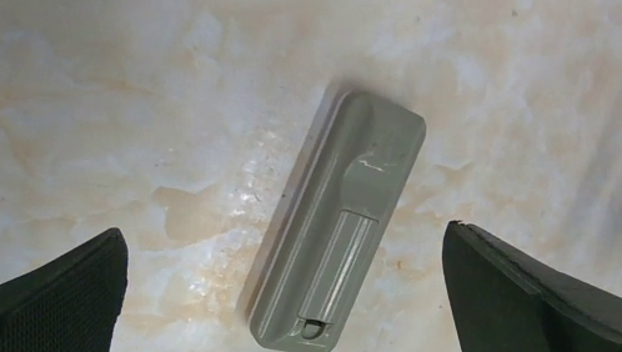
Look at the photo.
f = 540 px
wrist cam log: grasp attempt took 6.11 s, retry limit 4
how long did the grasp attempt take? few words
6.11 s
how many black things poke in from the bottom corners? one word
Two
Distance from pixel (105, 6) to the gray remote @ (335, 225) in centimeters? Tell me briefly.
Looks like 13.5 centimetres.
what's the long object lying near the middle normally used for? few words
controlling a device from afar
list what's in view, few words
grey remote, marbled surface, gripper fingers
